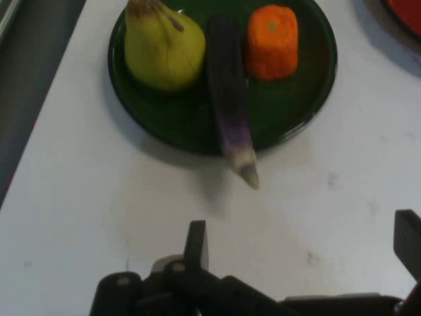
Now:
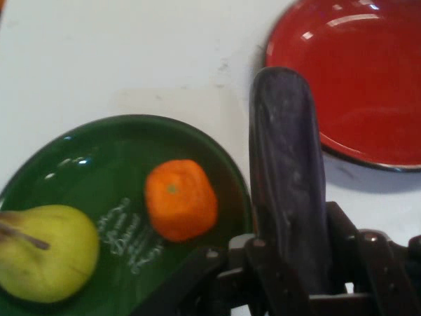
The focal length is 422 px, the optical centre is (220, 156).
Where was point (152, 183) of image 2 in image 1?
[256, 18]
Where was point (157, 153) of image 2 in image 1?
[258, 6]
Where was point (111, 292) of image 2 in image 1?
[203, 99]
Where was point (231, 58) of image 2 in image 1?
out of view
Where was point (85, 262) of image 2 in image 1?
[196, 61]
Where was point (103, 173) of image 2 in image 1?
[210, 12]
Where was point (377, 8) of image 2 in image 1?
out of view
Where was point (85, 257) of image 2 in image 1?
[197, 57]
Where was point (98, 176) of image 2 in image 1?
[206, 13]
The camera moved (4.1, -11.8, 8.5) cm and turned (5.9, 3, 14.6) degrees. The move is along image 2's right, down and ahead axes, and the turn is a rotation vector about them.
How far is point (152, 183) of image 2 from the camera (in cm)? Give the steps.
Match in image 1: (256, 18)
Lens distortion: small
Without the rotation = (256, 18) rotated by (-5.9, -3, -14.6) degrees = (204, 63)
Shift in y = 63 - 183 = -120 px
Pixels from centre = 63 - 156 = -93 px
Depth = (focal length * move down - pixels from centre * move ahead) / shift = (422 * (-11.8) - (-93) * 8.5) / (-120) = (-4979.6 - (-790.5)) / (-120) = -4189.1 / (-120) = 34.9 cm
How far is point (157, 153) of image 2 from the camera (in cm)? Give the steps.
Match in image 1: (258, 6)
Lens distortion: small
Without the rotation = (258, 6) rotated by (-5.9, -3, -14.6) degrees = (203, 51)
Shift in y = 51 - 153 = -102 px
Pixels from centre = 51 - 156 = -105 px
Depth = (focal length * move down - pixels from centre * move ahead) / shift = (422 * (-11.8) - (-105) * 8.5) / (-102) = (-4979.6 - (-892.5)) / (-102) = -4087.1 / (-102) = 40.1 cm
